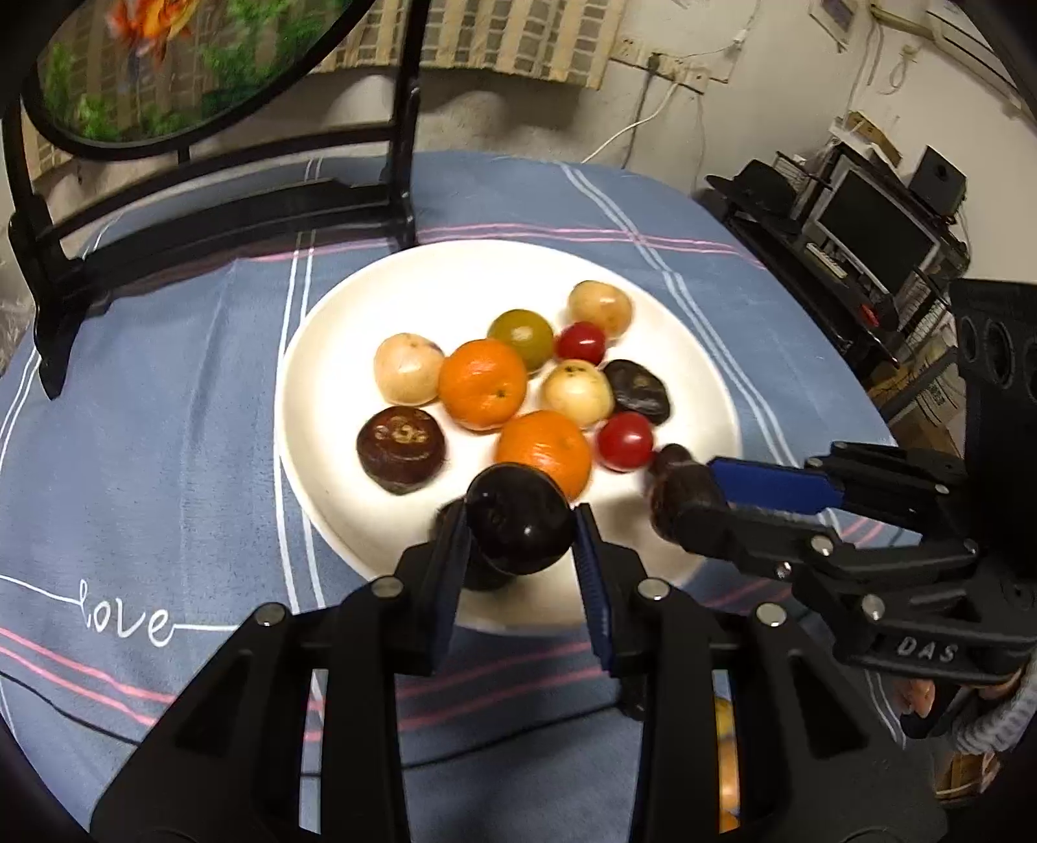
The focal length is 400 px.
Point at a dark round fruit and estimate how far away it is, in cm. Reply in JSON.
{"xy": [520, 516], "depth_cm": 10.7}
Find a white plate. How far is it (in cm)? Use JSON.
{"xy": [444, 294], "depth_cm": 25.7}
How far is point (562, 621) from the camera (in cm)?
13.4
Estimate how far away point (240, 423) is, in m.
0.18
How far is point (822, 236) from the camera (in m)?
1.04
